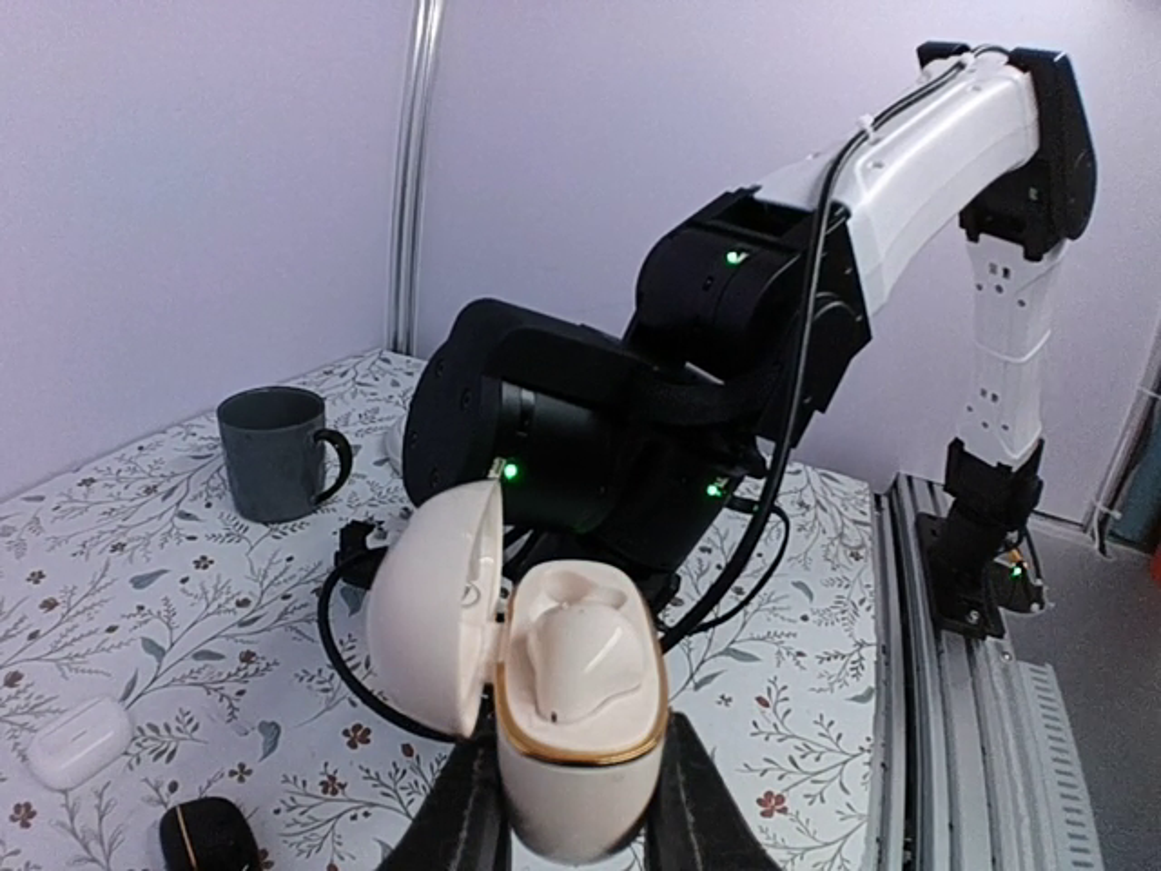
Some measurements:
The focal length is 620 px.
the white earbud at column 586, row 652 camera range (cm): 7.0
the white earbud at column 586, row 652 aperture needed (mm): 13
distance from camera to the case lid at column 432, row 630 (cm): 6.5
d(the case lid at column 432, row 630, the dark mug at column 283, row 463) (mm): 424
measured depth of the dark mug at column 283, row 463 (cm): 43.6
